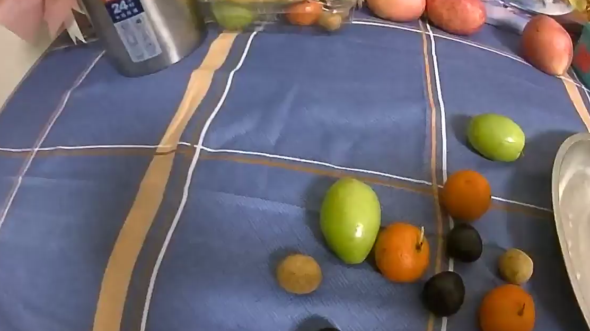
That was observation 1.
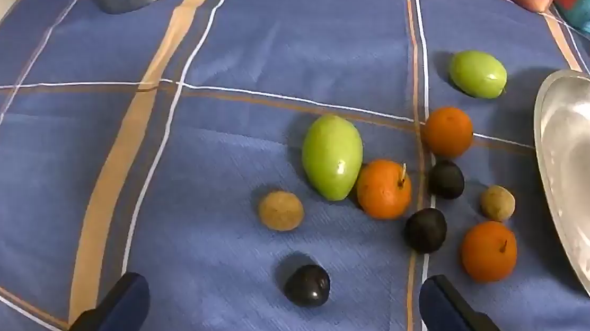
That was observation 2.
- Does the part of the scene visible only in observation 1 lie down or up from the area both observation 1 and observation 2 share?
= up
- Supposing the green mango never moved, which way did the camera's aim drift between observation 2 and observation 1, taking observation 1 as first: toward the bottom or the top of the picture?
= the bottom
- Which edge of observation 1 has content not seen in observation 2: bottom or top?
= top
